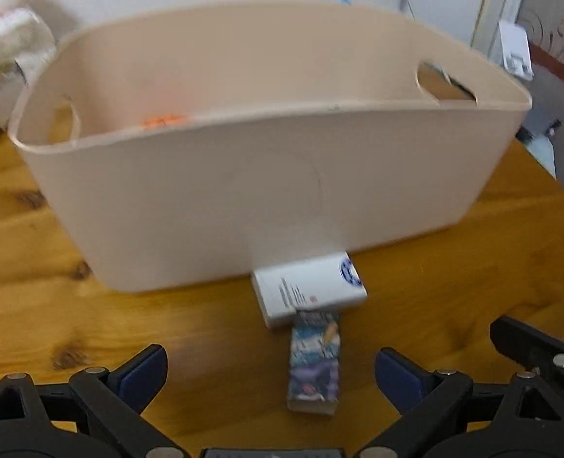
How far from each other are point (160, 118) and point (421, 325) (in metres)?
0.275

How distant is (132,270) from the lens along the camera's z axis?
0.179 meters

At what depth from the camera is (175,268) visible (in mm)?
185

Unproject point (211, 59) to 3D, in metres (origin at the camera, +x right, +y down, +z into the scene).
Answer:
(-0.061, -0.150, 0.291)

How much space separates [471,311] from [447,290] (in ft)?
0.073

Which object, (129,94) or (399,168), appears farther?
(129,94)

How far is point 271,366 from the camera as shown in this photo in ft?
0.601

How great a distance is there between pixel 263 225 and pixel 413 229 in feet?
0.363

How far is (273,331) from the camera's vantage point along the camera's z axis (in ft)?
0.647

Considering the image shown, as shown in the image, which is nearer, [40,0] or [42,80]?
[42,80]

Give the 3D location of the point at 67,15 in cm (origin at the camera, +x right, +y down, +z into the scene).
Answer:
(-35.4, -37.0, 45.5)

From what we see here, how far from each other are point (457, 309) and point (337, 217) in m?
0.106

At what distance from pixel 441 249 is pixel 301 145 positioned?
6.25 inches

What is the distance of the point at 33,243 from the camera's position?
229 mm

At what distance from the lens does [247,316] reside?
20.3 centimetres

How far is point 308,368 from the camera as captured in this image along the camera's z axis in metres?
0.161

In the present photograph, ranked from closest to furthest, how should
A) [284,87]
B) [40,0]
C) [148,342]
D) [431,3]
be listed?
1. [148,342]
2. [284,87]
3. [40,0]
4. [431,3]

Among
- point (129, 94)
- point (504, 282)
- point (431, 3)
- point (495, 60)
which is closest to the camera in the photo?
point (504, 282)

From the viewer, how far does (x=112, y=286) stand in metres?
0.192

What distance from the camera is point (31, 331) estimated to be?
18.3cm

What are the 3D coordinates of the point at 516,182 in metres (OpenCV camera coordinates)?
(0.244, -0.054, 0.321)

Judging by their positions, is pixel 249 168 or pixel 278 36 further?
pixel 278 36

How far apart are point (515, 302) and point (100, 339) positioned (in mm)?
278
